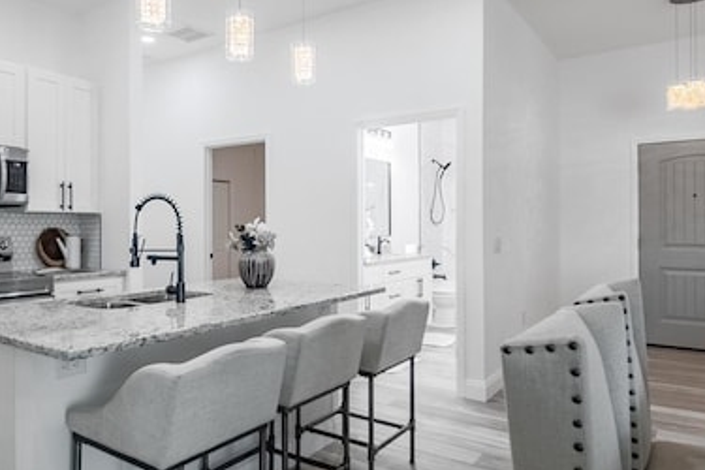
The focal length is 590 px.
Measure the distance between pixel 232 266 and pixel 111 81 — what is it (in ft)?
9.97

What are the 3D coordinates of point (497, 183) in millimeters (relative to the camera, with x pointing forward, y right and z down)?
(4624, 1060, -395)

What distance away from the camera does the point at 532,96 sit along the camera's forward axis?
562 cm

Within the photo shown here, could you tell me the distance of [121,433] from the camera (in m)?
1.73

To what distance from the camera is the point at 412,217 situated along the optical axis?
7.30 meters

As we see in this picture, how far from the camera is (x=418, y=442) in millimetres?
3519

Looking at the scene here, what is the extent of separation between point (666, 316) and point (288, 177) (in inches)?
159

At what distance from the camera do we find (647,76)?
20.4ft

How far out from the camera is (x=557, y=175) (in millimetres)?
6580

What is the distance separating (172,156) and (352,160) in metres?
2.19

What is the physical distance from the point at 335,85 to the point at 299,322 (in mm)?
2540

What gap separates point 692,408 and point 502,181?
1974 mm

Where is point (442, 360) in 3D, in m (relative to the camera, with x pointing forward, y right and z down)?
(5.44, 0.77, 1.10)

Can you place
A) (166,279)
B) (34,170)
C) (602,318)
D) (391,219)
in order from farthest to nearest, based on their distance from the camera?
(391,219)
(166,279)
(34,170)
(602,318)

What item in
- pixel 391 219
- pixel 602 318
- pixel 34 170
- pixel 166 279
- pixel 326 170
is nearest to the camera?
pixel 602 318

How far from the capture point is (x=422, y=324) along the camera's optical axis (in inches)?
123

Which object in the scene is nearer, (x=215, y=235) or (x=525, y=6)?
(x=525, y=6)

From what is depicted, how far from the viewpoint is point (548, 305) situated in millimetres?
6159

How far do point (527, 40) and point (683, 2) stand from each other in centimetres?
116

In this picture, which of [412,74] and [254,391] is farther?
[412,74]

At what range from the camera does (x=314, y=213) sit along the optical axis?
5046mm

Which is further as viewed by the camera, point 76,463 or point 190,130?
point 190,130

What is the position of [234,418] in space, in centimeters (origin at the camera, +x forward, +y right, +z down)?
(188, -39, 59)
